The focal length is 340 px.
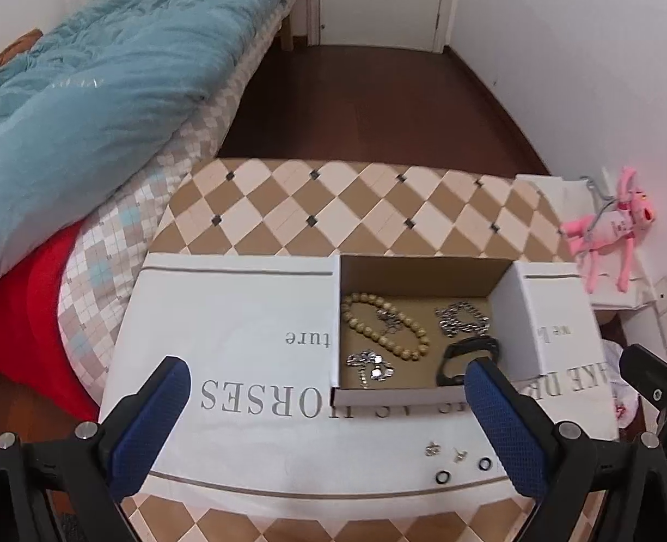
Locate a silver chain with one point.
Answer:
(465, 320)

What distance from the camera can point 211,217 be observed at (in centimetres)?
40.5

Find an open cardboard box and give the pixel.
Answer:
(424,271)

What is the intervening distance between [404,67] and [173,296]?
1.926m

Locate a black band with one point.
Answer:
[467,355]

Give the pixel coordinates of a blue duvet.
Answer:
(51, 121)

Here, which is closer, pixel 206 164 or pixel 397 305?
pixel 397 305

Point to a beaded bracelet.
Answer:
[386, 325]

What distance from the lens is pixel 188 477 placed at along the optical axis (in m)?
0.238

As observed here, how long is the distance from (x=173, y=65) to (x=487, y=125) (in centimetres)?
144.6

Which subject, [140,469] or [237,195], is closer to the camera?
[140,469]

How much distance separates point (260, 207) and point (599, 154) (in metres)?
1.045

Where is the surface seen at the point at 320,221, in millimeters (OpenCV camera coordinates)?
(-15, -60, 404)

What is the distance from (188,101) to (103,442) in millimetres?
525

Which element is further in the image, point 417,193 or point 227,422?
point 417,193

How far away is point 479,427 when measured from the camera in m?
0.272

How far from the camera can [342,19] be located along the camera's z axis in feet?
5.645

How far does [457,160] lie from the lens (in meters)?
1.205

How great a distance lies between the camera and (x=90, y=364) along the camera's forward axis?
0.977 feet

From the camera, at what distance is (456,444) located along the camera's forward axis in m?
0.265

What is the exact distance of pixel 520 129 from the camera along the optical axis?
123.4 centimetres

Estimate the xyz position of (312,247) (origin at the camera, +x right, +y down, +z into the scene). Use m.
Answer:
(-0.024, -0.027, 0.383)
